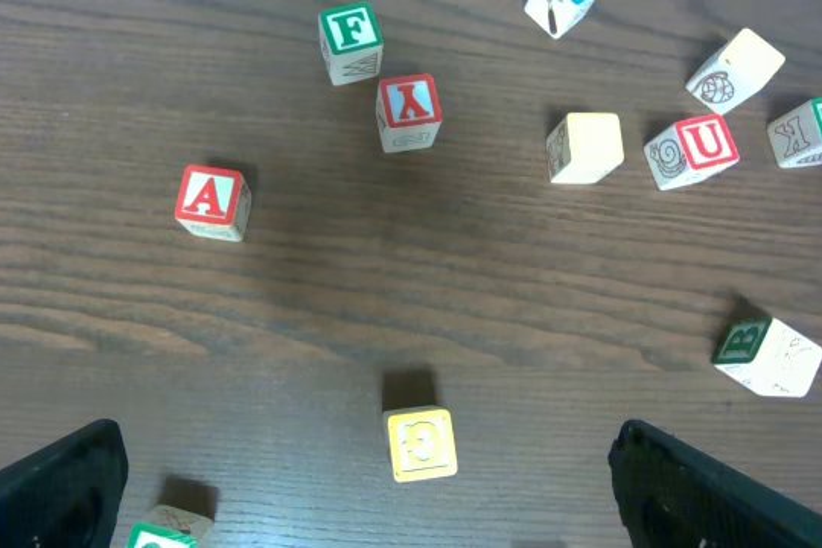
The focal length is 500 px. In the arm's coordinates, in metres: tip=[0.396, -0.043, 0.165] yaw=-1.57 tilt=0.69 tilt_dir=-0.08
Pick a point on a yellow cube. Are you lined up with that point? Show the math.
Yellow cube: at (419, 426)
Spot straight below the gripper: (339, 412)
Gap right in the picture ≈ 0.037 m
Gap up in the picture ≈ -0.005 m
Picture right, in the arm's axes = (cos(yaw), sin(yaw)) = (cos(-1.57), sin(-1.57)) = (0.001, -1.000)
Picture up, in the arm's axes = (-sin(yaw), cos(yaw)) = (1.000, 0.001)
Move = gap right × picture right + gap up × picture up = 0.037 × (0.001, -1.000) + (-0.005) × (1.000, 0.001) = (-0.005, -0.037) m
Goal = tip + move = (0.396, -0.043) + (-0.005, -0.037) = (0.391, -0.080) m
Length of the move = √((-0.005)² + (-0.037)²) = 0.037 m
Lined up (within 0.02 m)? 0.037 ≥ 0.02, so no
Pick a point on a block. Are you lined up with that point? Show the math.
Block: at (737, 70)
Spot straight below the gripper: (339, 412)
Gap right in the picture ≈ 0.225 m
Gap up in the picture ≈ 0.191 m
Picture right, in the arm's axes = (cos(yaw), sin(yaw)) = (cos(-1.57), sin(-1.57)) = (0.001, -1.000)
Picture up, in the arm's axes = (-sin(yaw), cos(yaw)) = (1.000, 0.001)
Move = gap right × picture right + gap up × picture up = 0.225 × (0.001, -1.000) + 0.191 × (1.000, 0.001) = (0.191, -0.225) m
Goal = tip + move = (0.396, -0.043) + (0.191, -0.225) = (0.587, -0.268) m
Length of the move = √(0.191² + (-0.225)²) = 0.295 m
Lined up (within 0.02 m)? 0.295 ≥ 0.02, so no
